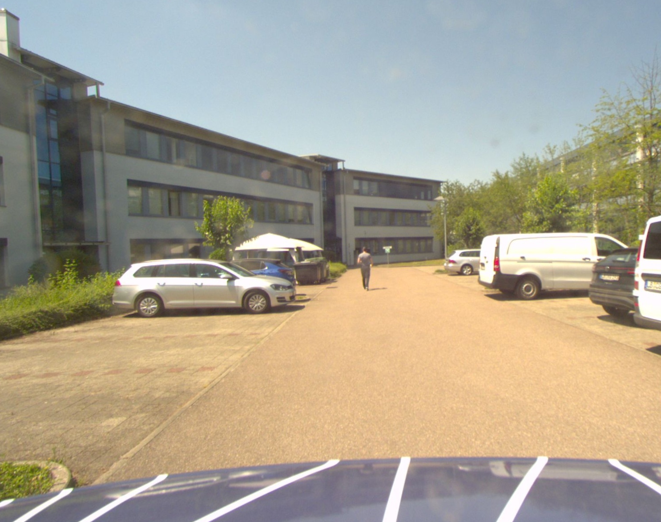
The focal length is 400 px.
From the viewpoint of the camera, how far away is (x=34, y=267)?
1833cm

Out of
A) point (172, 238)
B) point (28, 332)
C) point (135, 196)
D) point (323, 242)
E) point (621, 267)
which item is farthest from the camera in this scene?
point (323, 242)

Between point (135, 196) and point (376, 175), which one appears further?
point (376, 175)

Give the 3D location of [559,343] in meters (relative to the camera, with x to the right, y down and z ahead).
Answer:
(3.81, 1.38, 6.14)

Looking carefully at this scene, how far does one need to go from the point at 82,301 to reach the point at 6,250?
9794 mm

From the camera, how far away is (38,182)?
20.2m

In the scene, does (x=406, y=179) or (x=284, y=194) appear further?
(x=406, y=179)

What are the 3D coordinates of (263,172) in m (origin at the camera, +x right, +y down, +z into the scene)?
(-4.77, -6.94, 33.06)

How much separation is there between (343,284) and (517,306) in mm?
11341

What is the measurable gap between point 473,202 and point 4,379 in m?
31.5

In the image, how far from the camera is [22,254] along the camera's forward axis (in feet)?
63.7

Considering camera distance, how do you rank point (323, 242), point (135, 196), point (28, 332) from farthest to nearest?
point (323, 242) > point (135, 196) > point (28, 332)

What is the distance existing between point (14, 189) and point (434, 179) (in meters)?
39.1

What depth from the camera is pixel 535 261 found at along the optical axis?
10.3 m

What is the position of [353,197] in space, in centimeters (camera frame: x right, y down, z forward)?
(284, -663, 4236)

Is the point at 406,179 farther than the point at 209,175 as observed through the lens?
Yes

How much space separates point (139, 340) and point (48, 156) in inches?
659

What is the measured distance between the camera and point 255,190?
1263 inches

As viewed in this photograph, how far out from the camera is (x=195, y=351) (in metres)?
7.85

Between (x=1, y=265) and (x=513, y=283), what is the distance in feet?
63.9

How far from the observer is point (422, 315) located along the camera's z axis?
9.89 metres

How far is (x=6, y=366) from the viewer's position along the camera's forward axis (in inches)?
297

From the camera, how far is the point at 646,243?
4639mm
